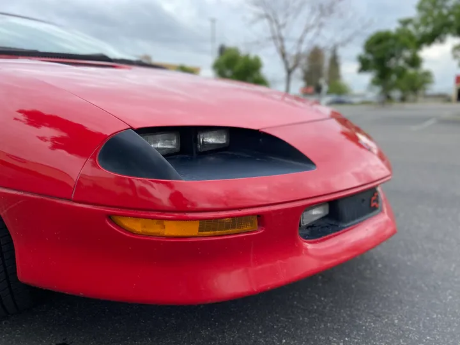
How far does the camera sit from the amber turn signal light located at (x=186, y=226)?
5.7 ft
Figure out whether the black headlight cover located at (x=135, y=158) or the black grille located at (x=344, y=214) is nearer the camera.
the black headlight cover
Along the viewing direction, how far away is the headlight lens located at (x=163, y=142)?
6.3 ft
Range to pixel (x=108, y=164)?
5.7 ft
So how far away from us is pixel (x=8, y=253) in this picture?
6.2 ft
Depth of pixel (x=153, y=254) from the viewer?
5.7 ft
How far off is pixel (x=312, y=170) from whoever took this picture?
6.5 ft
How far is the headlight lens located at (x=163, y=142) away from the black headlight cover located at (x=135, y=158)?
0.6 ft
